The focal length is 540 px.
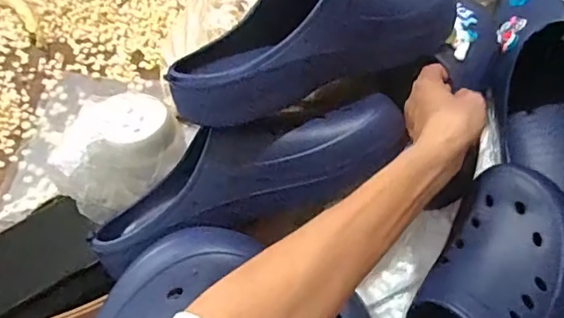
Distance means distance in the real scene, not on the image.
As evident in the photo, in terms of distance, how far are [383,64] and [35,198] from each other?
0.429 meters

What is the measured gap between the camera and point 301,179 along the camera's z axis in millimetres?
467

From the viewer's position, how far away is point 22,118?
0.706m

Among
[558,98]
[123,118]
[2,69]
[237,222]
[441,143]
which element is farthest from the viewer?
[2,69]

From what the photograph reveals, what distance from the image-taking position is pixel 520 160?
0.526 meters

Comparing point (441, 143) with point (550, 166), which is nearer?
point (441, 143)

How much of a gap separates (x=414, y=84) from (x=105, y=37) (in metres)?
0.512

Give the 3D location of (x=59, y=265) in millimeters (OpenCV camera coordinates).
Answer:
(-220, 107, 557)

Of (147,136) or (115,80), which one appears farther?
(115,80)

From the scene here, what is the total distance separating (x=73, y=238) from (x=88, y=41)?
349 mm

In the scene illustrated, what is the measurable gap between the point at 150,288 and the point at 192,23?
30.2cm

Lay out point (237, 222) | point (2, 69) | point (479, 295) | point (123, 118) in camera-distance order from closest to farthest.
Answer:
1. point (479, 295)
2. point (237, 222)
3. point (123, 118)
4. point (2, 69)

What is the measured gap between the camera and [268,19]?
492mm

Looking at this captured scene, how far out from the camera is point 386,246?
1.232 ft

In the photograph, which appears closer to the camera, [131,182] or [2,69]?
[131,182]

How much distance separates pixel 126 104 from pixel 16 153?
0.217m

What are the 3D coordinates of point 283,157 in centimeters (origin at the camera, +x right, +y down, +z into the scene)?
(0.2, -0.1, 45.2)

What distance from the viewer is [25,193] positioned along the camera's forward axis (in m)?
0.645

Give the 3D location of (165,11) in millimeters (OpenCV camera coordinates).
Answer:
(-169, -217, 813)

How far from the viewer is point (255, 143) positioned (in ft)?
1.480

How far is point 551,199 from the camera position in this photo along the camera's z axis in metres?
0.448

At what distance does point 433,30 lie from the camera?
0.492 m

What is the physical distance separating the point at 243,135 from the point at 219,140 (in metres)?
0.020
